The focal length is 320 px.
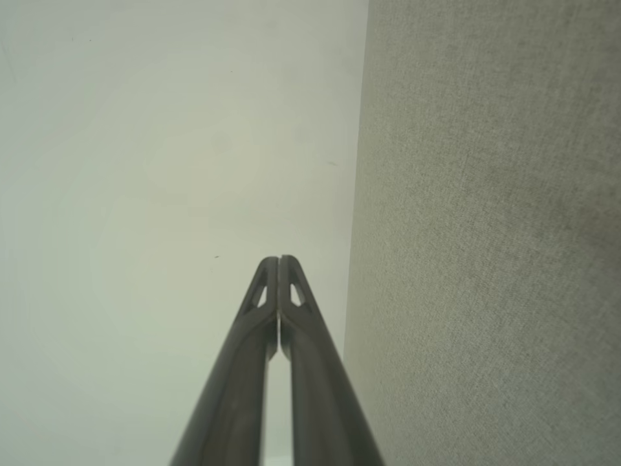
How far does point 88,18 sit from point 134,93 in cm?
8.6

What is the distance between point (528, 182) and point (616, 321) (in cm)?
6.9

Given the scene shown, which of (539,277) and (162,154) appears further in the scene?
(162,154)

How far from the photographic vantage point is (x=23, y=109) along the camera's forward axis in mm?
366

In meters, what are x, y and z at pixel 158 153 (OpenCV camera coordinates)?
(-0.202, -0.105, 0.419)

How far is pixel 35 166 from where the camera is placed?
0.387 m

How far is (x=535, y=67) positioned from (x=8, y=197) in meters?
0.556

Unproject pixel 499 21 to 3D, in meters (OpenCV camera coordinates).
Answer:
(0.097, -0.109, 0.173)

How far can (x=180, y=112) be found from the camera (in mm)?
417

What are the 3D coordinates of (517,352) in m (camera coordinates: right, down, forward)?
(0.106, 0.061, 0.163)

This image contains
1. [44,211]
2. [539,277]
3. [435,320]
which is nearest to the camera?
[539,277]

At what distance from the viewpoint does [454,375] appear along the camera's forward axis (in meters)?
0.214

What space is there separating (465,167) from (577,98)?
0.072 m

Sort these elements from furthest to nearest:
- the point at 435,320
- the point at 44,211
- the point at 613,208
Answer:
the point at 44,211 → the point at 435,320 → the point at 613,208

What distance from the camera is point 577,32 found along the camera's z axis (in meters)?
0.132

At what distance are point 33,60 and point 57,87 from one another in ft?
0.115

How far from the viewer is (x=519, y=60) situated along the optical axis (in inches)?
6.33

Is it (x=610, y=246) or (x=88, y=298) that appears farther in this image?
(x=88, y=298)

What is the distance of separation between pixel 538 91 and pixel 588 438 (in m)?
0.151

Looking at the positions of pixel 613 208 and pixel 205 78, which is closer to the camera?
pixel 613 208

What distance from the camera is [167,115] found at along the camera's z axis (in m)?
0.414

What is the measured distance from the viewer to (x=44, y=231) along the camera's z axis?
41.3cm

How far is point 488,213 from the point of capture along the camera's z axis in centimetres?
18.3
